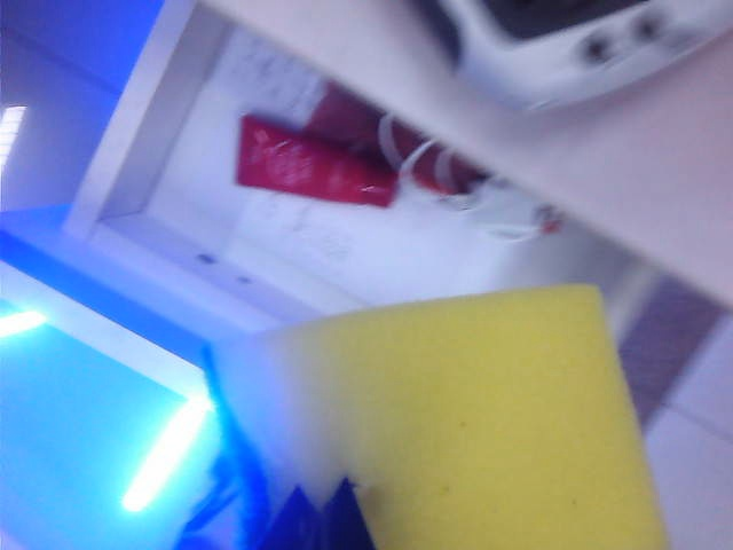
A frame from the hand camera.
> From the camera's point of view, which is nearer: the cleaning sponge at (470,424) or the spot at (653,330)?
It looks like the cleaning sponge at (470,424) is nearer.
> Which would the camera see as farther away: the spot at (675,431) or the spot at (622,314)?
The spot at (675,431) is further away.
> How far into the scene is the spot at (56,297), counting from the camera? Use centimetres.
28.5 centimeters, roughly.
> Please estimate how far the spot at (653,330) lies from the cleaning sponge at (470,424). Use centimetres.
I'd say 106.3 centimeters.
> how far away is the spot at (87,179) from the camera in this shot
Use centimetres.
Somewhere near 34.8 centimeters.
